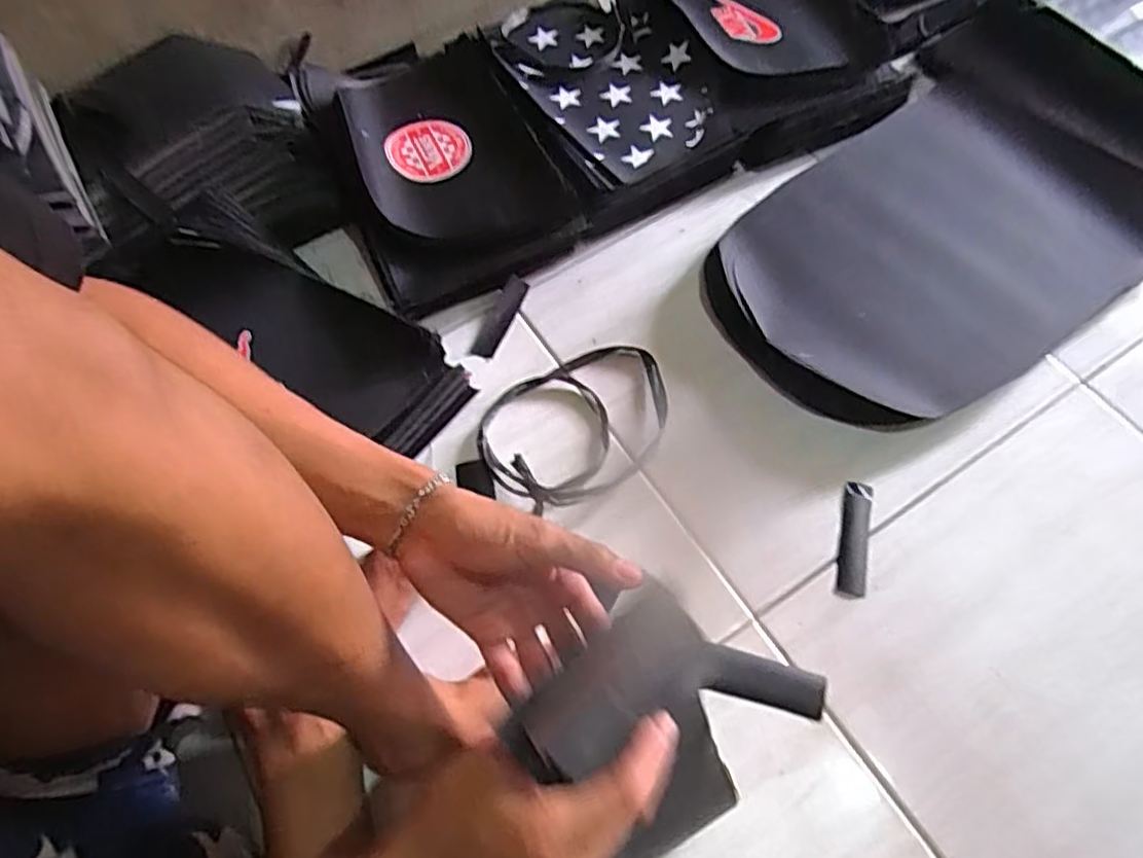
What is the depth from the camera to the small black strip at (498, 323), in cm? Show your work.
Opposite edges: (520, 278), (477, 357)
Actual size across the view ≈ 9.4 cm
Apparent size = √((520 - 477)² + (357 - 278)²) = 90 px
Focal length ≈ 680 px
Depth = focal length · actual size / apparent size = 680 · 9.4 / 90 = 71.0 cm
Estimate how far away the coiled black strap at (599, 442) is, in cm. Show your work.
Opposite edges: (483, 465), (666, 387)
Actual size across the view ≈ 18.7 cm
Apparent size = √((666 - 483)² + (465 - 387)²) = 199 px
Depth = focal length · actual size / apparent size = 680 · 18.7 / 199 = 63.9 cm
